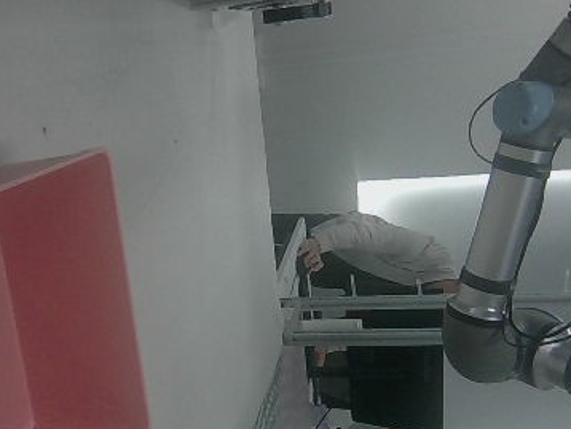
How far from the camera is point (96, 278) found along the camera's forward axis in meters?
0.556

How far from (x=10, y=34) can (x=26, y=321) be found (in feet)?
0.776

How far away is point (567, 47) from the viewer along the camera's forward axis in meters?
1.171

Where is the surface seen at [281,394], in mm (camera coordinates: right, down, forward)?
(-9, 420, 1689)

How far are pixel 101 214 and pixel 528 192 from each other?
2.438ft

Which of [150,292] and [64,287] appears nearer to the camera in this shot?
[64,287]

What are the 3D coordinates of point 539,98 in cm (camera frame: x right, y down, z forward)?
(35.1, -16.0, 105.9)

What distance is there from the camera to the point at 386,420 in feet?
8.238

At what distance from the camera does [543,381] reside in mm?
1199

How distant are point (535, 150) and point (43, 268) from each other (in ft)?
2.530

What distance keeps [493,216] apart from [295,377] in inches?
36.55

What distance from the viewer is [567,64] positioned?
46.30 inches

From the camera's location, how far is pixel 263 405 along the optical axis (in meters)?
1.486

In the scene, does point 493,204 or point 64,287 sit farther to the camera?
point 493,204

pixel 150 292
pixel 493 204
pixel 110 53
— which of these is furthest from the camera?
pixel 493 204

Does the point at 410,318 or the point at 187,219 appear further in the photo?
the point at 410,318

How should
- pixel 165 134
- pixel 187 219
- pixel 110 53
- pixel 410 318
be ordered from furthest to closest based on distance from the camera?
pixel 410 318 → pixel 187 219 → pixel 165 134 → pixel 110 53

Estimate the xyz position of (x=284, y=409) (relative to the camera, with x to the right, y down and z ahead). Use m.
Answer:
(-0.001, 0.464, 1.727)

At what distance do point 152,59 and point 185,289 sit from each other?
0.316m

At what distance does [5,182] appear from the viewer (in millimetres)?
399

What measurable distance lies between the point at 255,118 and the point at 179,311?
2.133ft

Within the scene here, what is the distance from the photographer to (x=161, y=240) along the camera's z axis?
3.090 feet

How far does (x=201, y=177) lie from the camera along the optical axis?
113.0 cm
